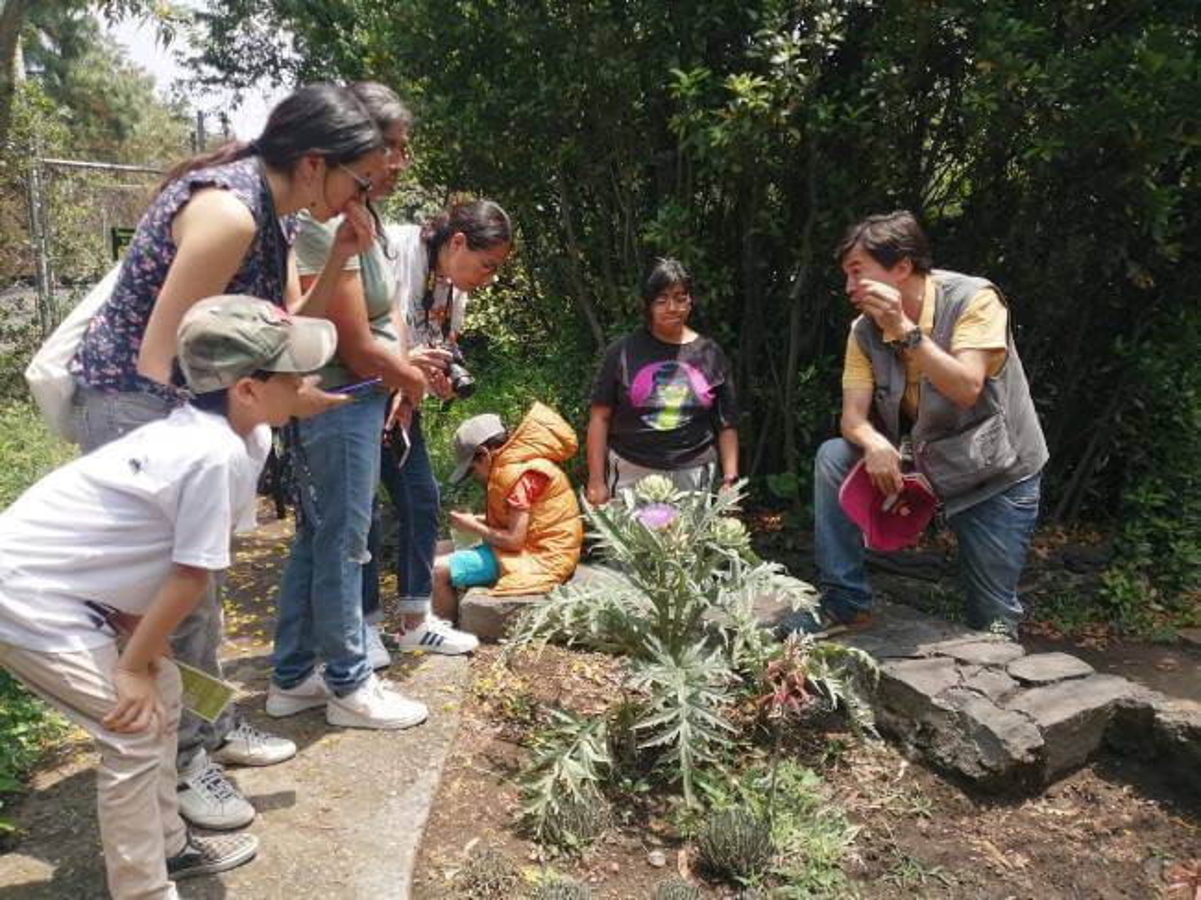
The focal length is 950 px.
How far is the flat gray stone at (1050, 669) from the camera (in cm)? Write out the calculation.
Edge pixels: (1011, 677), (1086, 662)
Real size ≈ 25.1 cm
Size in pixels = sqrt((1086 - 1011)^2 + (677 - 662)^2) = 76 px
Distance from the camera = focal length * real size / size in pixels = 950 * 25.1 / 76 = 313.8 cm
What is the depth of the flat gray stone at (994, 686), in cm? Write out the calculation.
Edge pixels: (963, 668), (1014, 695)
Real size ≈ 18.0 cm
Size in pixels = sqrt((1014 - 963)^2 + (695 - 668)^2) = 58 px
Distance from the camera = focal length * real size / size in pixels = 950 * 18.0 / 58 = 294.8 cm
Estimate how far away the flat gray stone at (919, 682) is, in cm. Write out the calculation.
Edge pixels: (879, 685), (959, 681)
Real size ≈ 26.1 cm
Size in pixels = sqrt((959 - 879)^2 + (685 - 681)^2) = 80 px
Distance from the camera = focal length * real size / size in pixels = 950 * 26.1 / 80 = 309.9 cm
